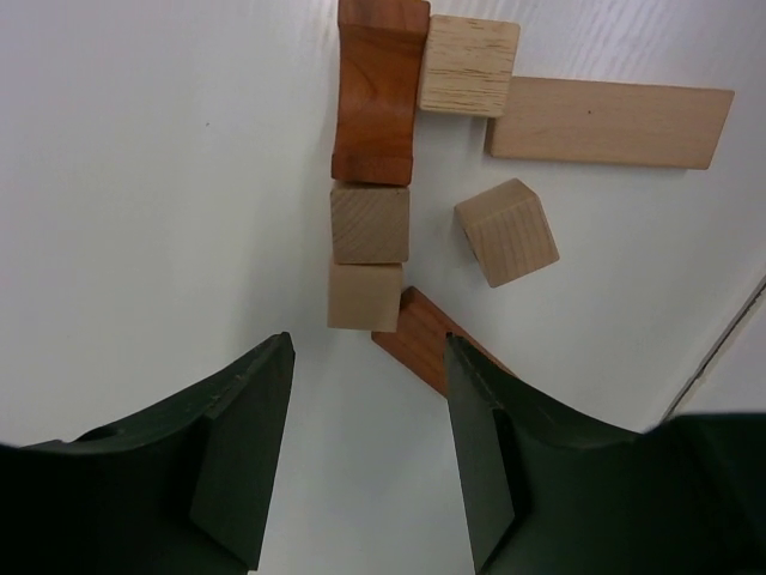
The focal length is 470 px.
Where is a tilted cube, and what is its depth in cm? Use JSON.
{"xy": [508, 232], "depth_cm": 18.2}
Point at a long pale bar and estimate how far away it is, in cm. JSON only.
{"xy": [608, 122], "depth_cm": 17.9}
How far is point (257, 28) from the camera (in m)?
0.18
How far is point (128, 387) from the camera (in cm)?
24.8
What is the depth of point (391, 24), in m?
0.15
